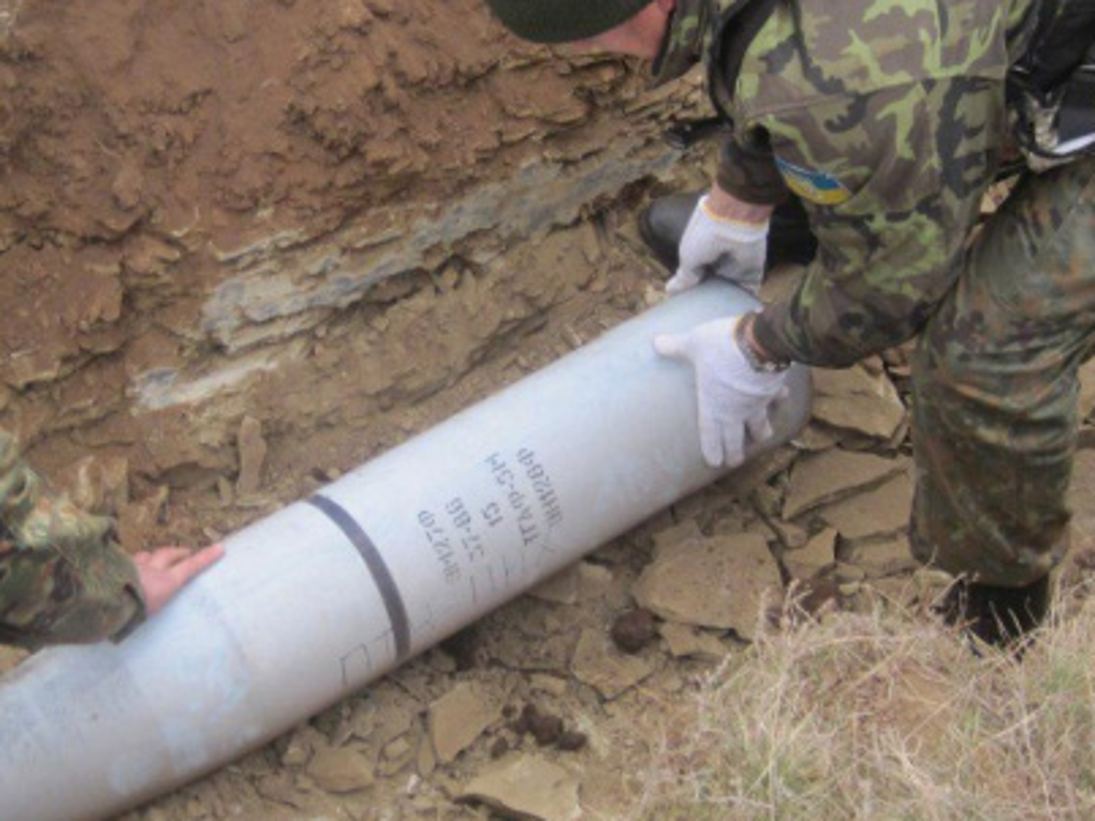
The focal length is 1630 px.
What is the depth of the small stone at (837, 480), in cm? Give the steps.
Edge pixels: (781, 512), (907, 460)
True size ~ 37.7 cm
Size in pixels = sqrt((907 - 781)**2 + (512 - 460)**2) = 136 px
Depth = focal length * true size / size in pixels = 1630 * 37.7 / 136 = 451.8 cm
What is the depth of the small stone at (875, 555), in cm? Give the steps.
Edge pixels: (837, 566), (913, 557)
True size ~ 20.8 cm
Size in pixels = sqrt((913 - 837)**2 + (566 - 557)**2) = 77 px
Depth = focal length * true size / size in pixels = 1630 * 20.8 / 77 = 440.3 cm
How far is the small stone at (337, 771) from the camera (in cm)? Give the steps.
Edge pixels: (307, 771), (374, 771)
True size ~ 16.3 cm
Size in pixels = 374 - 307 = 67 px
Depth = focal length * true size / size in pixels = 1630 * 16.3 / 67 = 396.6 cm
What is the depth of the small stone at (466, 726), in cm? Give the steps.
Edge pixels: (427, 743), (494, 690)
True size ~ 21.0 cm
Size in pixels = sqrt((494 - 427)**2 + (743 - 690)**2) = 85 px
Depth = focal length * true size / size in pixels = 1630 * 21.0 / 85 = 402.7 cm
